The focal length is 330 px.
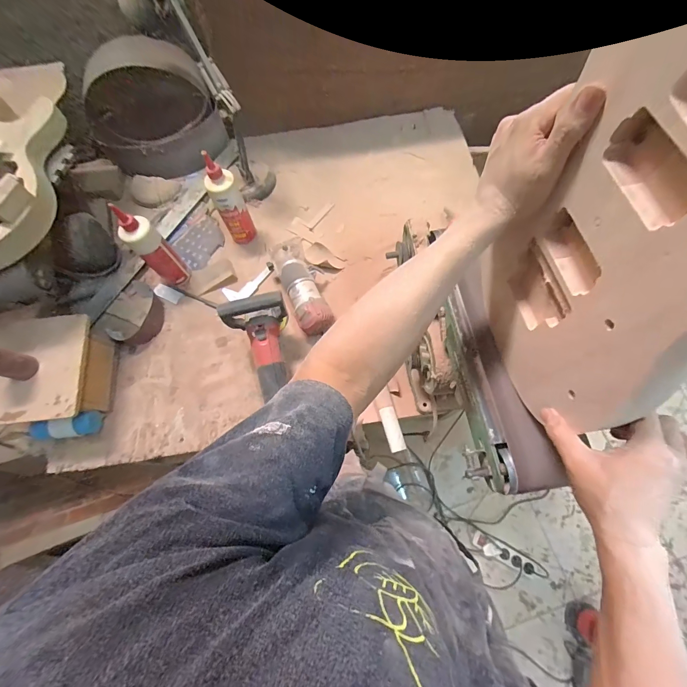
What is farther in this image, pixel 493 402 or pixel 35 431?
pixel 35 431

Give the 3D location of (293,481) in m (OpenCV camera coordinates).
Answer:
(-0.032, 0.089, 0.214)

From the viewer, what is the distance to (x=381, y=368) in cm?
32.1

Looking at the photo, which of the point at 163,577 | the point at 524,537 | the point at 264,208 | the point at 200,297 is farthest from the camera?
the point at 524,537

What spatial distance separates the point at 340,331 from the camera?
1.034 ft

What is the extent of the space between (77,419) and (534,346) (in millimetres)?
767

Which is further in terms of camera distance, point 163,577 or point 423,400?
point 423,400

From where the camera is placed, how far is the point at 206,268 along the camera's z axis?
2.774 feet

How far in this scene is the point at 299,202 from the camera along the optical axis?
90.5 centimetres

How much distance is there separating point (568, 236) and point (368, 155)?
0.749 m

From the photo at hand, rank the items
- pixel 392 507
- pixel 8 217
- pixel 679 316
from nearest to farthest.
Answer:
1. pixel 679 316
2. pixel 392 507
3. pixel 8 217

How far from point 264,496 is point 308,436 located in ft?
0.172

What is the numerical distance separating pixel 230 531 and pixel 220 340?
64.7 cm

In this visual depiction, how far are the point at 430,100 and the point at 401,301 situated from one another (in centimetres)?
97.1

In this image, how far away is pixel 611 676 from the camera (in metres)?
0.284

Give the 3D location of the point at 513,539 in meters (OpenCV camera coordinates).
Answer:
(0.623, 0.717, 1.214)

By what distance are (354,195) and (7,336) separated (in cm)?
80.3

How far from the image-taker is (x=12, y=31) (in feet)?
2.409

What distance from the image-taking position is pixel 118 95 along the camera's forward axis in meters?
0.888

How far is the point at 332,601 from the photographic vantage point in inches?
6.87

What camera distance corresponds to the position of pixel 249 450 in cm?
22.2

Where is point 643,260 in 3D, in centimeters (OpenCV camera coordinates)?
(21.5, -5.9, 23.8)

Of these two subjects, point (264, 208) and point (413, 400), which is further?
point (264, 208)
